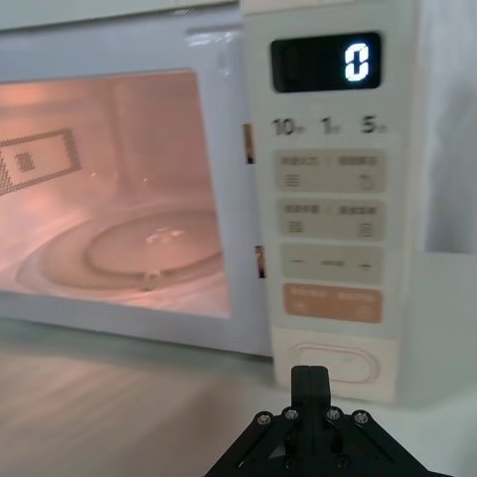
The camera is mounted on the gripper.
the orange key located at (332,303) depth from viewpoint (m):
0.231
